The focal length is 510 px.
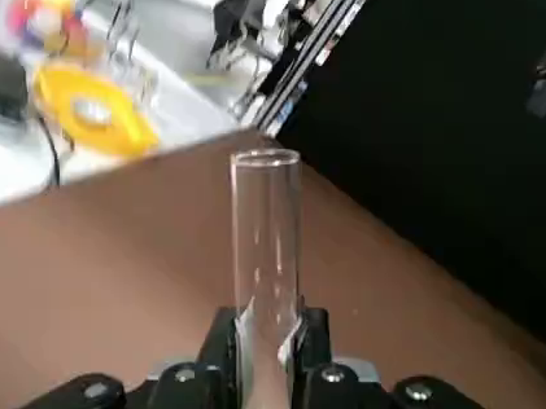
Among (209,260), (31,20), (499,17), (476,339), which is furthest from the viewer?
(499,17)

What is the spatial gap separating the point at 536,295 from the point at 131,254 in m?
1.074

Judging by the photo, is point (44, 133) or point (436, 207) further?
point (436, 207)

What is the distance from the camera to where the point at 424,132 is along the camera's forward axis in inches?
49.39

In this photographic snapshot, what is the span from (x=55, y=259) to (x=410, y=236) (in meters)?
0.990

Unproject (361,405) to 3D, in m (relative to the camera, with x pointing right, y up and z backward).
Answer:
(0.018, -0.040, -0.101)

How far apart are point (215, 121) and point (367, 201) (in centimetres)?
45.3

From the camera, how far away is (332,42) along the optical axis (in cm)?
127.2

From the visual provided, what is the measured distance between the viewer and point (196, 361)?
121 millimetres

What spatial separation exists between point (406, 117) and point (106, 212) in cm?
85.1

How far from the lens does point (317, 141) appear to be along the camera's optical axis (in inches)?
53.00

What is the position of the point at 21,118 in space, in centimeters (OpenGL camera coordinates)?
(-33.5, 11.6, -68.1)

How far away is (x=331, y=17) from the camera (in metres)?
1.211

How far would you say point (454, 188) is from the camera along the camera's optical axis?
49.74 inches

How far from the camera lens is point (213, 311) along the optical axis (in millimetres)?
612

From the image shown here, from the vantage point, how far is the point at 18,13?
918 millimetres

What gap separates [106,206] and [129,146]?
156 mm

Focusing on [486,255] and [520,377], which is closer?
[520,377]

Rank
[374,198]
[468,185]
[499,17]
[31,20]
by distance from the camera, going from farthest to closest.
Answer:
[374,198]
[468,185]
[499,17]
[31,20]

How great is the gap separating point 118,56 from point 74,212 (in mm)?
525

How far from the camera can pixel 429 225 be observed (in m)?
1.307

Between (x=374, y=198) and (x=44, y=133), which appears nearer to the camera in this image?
(x=44, y=133)

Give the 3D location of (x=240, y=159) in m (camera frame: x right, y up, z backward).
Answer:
(-0.008, 0.012, -0.131)
